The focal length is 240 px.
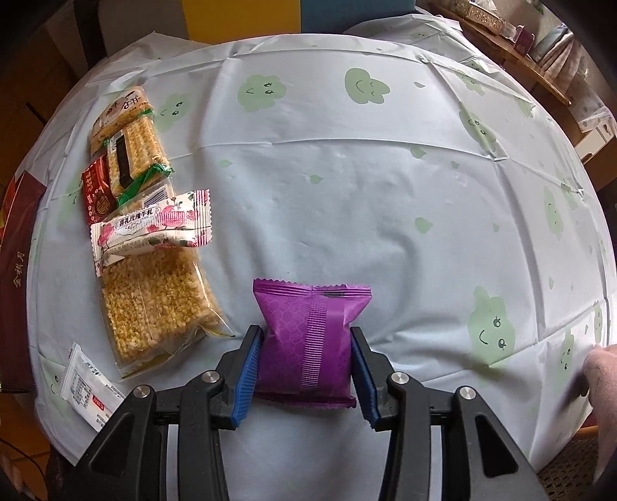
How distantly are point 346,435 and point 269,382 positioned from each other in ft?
0.18

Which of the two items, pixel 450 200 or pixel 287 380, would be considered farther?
pixel 450 200

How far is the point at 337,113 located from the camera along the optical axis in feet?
0.52

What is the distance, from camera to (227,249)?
0.13 metres

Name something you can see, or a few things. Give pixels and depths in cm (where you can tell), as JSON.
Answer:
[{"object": "purple packet", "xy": [309, 308], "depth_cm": 10.7}, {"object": "red packet", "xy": [98, 192]}, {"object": "yellow crisp-rice block", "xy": [154, 304], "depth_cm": 10.4}, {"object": "pink flowered bar", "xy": [154, 223], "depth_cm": 9.8}, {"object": "small white packet", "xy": [89, 385]}, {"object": "sesame bar", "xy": [131, 154], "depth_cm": 13.3}]

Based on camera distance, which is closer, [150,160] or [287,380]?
[287,380]

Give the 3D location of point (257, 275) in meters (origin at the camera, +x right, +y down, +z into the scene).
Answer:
(-0.025, 0.003, 0.127)

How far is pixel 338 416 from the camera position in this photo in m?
0.11

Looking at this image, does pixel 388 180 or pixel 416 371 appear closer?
pixel 416 371

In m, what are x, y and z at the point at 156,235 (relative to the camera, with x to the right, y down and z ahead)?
(-0.070, -0.016, 0.098)

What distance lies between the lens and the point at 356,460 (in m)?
0.10

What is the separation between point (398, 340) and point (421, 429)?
69 mm

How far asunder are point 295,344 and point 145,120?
219 mm

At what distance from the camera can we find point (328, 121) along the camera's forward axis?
0.514 ft

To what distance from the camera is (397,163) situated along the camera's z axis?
14.6 cm

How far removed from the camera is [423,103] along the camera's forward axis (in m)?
0.17

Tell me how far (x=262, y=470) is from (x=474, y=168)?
0.26 m

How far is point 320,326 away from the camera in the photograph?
4.04 inches
